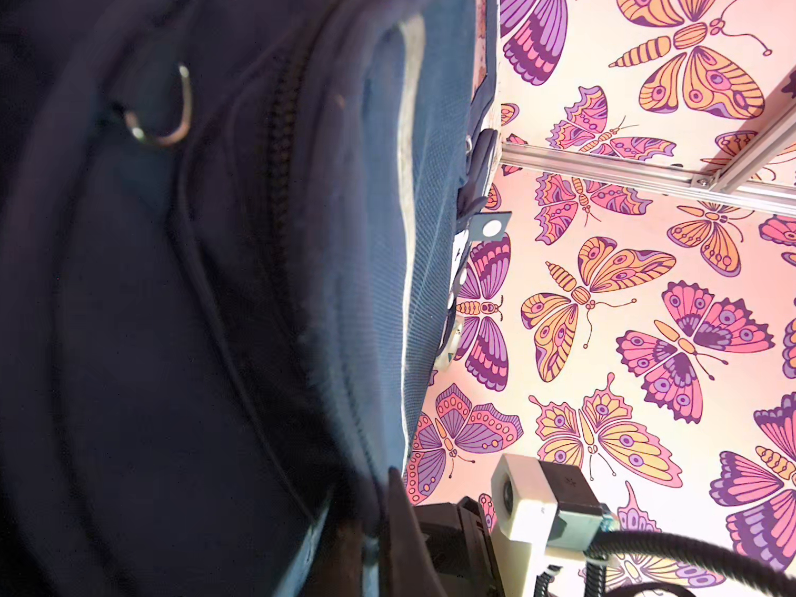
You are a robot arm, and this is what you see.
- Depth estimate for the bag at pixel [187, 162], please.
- Along the camera's viewing axis, the bag is 5.7 centimetres out.
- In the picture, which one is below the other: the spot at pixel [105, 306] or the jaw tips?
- The jaw tips appear below the spot at pixel [105, 306] in the picture.
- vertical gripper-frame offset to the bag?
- The vertical component of the bag's offset from the gripper axis, in the wrist image, is 7.9 centimetres up.
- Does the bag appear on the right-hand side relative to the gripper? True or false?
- false
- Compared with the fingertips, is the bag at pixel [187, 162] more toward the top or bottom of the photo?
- The bag at pixel [187, 162] is closer to the top edge than the fingertips.
